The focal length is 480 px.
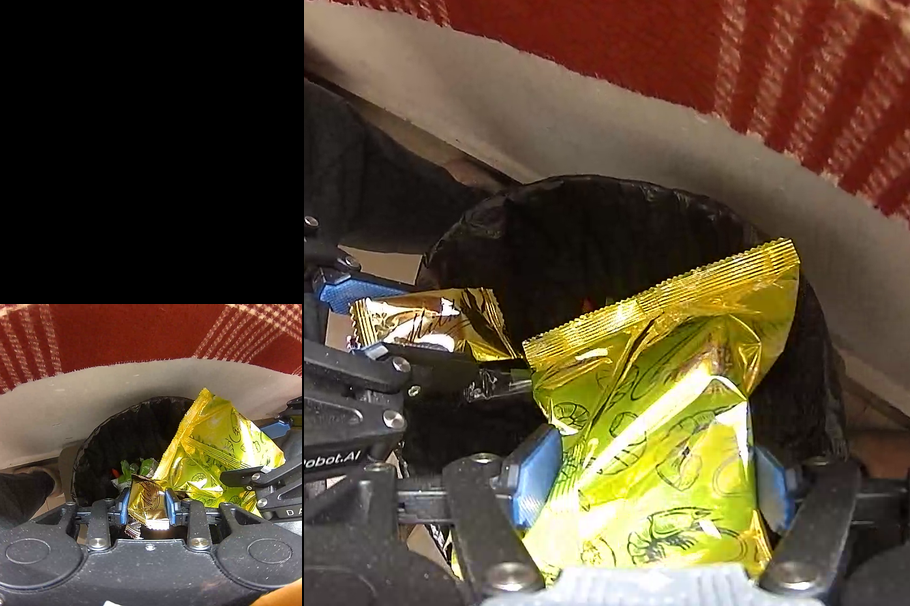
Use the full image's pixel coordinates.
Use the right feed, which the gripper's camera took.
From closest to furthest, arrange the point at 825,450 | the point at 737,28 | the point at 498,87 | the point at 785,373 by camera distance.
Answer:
the point at 737,28 < the point at 825,450 < the point at 785,373 < the point at 498,87

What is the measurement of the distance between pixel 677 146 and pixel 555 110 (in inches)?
4.76

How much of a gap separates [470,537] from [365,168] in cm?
36.9

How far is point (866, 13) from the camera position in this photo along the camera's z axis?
73 millimetres

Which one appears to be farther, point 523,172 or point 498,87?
point 523,172

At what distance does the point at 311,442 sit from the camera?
10.1cm

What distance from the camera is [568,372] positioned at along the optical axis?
0.518 ft

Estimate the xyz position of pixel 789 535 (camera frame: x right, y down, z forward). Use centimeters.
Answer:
(2.8, 3.6, 6.5)

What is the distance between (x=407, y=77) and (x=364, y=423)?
537mm

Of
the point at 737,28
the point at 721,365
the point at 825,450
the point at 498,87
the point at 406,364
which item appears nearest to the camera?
the point at 737,28

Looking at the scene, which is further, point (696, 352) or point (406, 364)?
point (406, 364)

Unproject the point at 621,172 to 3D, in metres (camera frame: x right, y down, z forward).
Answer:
(0.011, -0.111, 0.403)

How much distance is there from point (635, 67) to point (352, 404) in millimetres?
133

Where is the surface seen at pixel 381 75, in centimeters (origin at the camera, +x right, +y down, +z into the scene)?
(-32.3, -31.8, 57.8)

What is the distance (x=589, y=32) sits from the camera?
0.139 metres

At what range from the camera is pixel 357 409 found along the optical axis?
12.1 centimetres

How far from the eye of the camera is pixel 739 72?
0.391 ft

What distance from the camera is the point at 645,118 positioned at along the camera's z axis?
0.291 m

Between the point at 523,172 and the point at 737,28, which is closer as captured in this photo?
the point at 737,28

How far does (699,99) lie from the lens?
0.471 ft

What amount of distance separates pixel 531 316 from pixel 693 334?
26.6 centimetres

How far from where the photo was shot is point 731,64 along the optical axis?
0.386 ft

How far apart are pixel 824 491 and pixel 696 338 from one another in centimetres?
7.1
